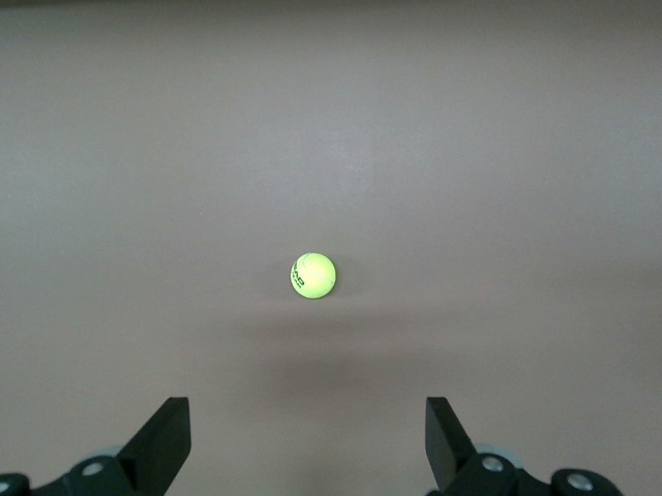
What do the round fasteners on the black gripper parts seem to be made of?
Shiny metal

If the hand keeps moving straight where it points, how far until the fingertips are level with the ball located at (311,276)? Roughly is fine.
40 cm

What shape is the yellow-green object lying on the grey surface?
It is round, like a sphere.

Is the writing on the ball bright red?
No, the marking on the ball is dark, not bright red.

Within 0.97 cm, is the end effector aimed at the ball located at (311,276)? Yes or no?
no

